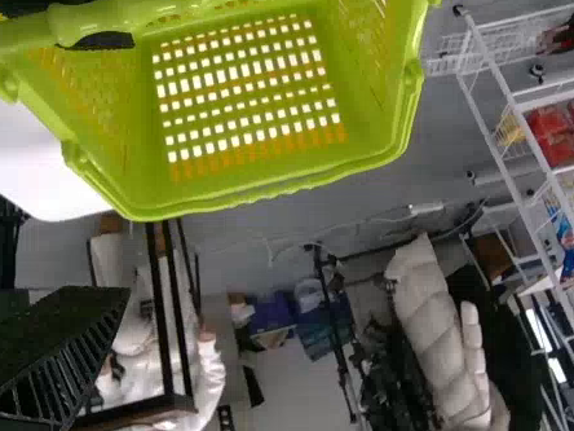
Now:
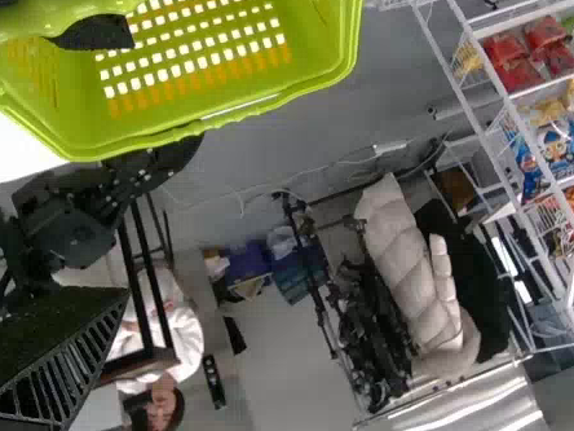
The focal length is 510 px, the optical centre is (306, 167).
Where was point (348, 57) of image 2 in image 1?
[400, 141]
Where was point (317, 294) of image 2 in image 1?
[340, 352]
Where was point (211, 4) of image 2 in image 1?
[273, 81]
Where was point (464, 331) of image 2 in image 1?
[493, 409]
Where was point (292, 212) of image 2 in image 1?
[322, 266]
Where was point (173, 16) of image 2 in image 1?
[237, 89]
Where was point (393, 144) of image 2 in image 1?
[430, 205]
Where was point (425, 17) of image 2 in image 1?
[469, 86]
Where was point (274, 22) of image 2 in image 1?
[331, 102]
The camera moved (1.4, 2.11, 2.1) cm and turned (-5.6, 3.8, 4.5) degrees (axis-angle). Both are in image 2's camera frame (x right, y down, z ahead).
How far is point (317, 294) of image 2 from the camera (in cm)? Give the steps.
Match in image 1: (340, 352)
Lens distortion: small
With the camera's turn undone = (340, 352) rotated by (5.6, -3.8, -4.5) degrees = (318, 295)
Shift in x = 318 − 317 = 1 px, too small to triangulate
Depth ≈ 351.6 cm
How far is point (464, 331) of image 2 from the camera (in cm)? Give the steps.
Match in image 1: (493, 409)
Lens distortion: small
With the camera's turn undone = (493, 409) rotated by (5.6, -3.8, -4.5) degrees = (464, 333)
Shift in y = 333 − 331 = 2 px, too small to triangulate
Depth ≈ 318.0 cm
